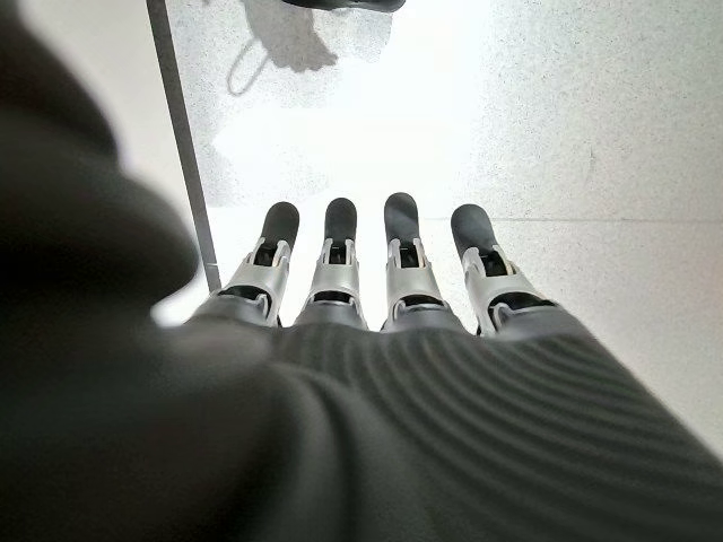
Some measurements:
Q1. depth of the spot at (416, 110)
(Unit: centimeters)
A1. Close to 41.4 cm.

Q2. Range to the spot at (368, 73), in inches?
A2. Roughly 15.7 in.

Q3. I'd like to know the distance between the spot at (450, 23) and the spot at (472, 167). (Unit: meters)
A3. Straight line: 0.163 m.

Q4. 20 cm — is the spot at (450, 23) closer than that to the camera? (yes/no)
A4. no

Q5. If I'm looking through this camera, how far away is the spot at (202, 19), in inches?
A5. 14.8 in or so.

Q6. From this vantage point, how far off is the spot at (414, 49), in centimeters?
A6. Roughly 38.5 cm from the viewpoint.

